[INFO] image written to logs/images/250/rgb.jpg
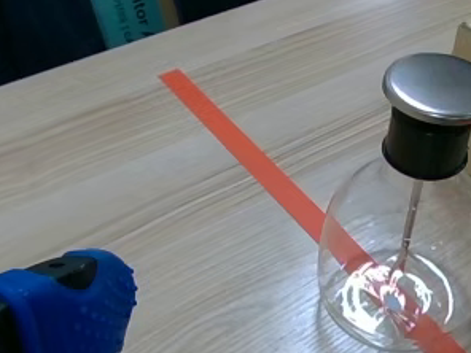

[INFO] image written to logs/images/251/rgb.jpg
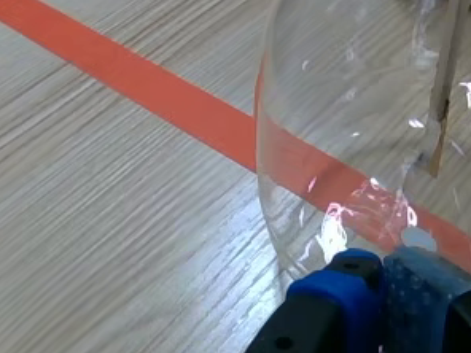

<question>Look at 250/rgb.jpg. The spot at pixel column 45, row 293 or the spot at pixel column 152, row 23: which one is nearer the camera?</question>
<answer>The spot at pixel column 45, row 293</answer>
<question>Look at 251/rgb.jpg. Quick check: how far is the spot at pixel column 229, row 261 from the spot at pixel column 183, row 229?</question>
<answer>Roughly 0.020 meters</answer>
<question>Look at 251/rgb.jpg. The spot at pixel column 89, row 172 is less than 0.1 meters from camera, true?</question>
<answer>No</answer>
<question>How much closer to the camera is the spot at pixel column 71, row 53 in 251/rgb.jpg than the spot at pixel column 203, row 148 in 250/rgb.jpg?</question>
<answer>0.205 meters</answer>
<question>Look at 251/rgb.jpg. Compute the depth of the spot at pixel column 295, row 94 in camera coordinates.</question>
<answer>Roughly 0.237 meters</answer>
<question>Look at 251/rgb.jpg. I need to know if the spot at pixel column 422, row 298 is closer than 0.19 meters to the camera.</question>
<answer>Yes</answer>
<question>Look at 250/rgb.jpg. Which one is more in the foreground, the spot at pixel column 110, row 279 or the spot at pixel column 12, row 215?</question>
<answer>The spot at pixel column 110, row 279</answer>
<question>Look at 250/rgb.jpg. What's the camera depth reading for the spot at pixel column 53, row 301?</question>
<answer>Roughly 0.090 meters</answer>
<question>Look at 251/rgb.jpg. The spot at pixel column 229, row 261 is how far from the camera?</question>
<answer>Roughly 0.193 meters</answer>
